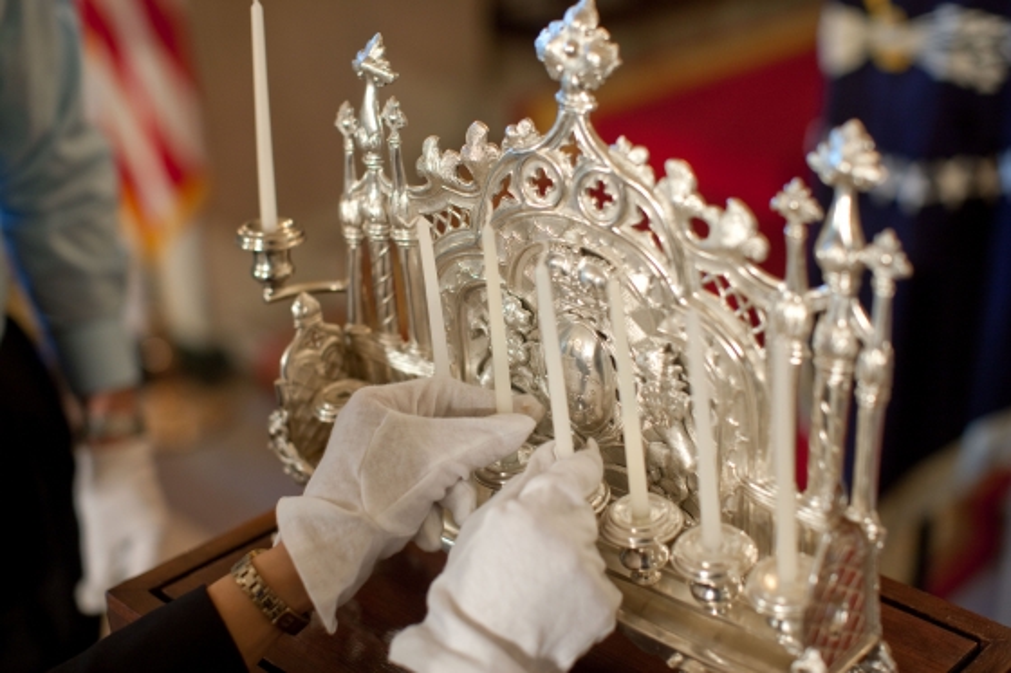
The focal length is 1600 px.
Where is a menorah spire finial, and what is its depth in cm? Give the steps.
Location: (372, 82)
Opposite edges: (369, 150), (376, 33)
Apparent size = sqrt((376 - 369)**2 + (150 - 33)**2) = 117 px
Real size ~ 7.0 cm
Depth = focal length * real size / apparent size = 1600 * 7.0 / 117 = 95.7 cm
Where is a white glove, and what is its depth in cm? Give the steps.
Location: (392, 480)
Opposite edges: (296, 569), (490, 390)
Apparent size = sqrt((490 - 296)**2 + (569 - 390)**2) = 264 px
Real size ~ 14.7 cm
Depth = focal length * real size / apparent size = 1600 * 14.7 / 264 = 89.1 cm
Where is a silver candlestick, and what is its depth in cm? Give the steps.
Location: (780, 598)
Opposite edges: (773, 556), (793, 654)
Apparent size = sqrt((793 - 773)**2 + (654 - 556)**2) = 100 px
Real size ~ 5.0 cm
Depth = focal length * real size / apparent size = 1600 * 5.0 / 100 = 80.0 cm
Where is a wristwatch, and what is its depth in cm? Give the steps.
Location: (266, 596)
Opposite edges: (237, 562), (296, 632)
Apparent size = sqrt((296 - 237)**2 + (632 - 562)**2) = 92 px
Real size ~ 5.1 cm
Depth = focal length * real size / apparent size = 1600 * 5.1 / 92 = 88.7 cm
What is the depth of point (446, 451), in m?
0.897
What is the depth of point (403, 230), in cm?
98.4
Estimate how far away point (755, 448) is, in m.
0.861
